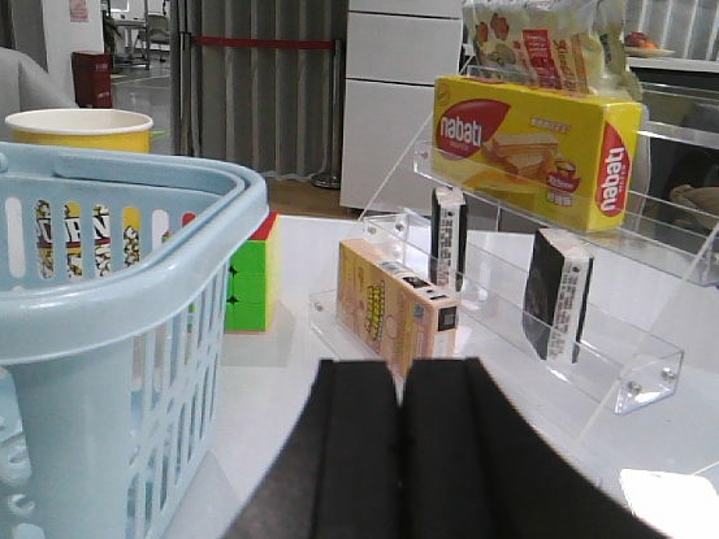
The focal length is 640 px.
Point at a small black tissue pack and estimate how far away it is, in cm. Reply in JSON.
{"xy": [558, 295], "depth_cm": 40.8}
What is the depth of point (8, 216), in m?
0.410
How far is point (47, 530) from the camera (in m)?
0.260
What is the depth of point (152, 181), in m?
0.409
